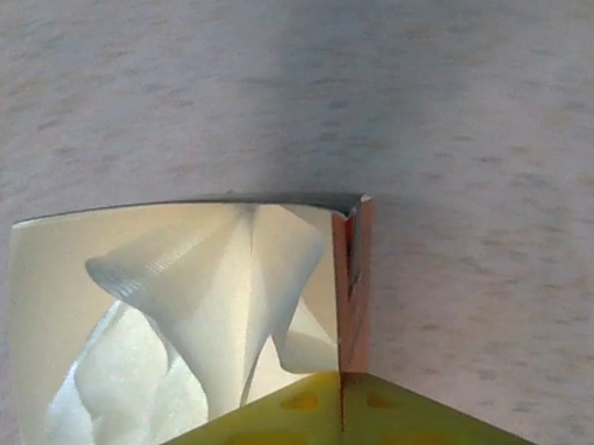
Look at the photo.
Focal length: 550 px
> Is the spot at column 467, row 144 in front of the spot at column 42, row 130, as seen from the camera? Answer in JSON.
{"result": true}
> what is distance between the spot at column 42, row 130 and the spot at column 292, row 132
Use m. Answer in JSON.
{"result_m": 0.130}
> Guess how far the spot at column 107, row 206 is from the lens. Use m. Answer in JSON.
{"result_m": 0.256}
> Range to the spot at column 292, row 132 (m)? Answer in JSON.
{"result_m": 0.220}
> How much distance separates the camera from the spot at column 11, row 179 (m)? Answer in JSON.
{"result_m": 0.278}
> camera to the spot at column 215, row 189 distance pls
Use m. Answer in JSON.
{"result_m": 0.234}
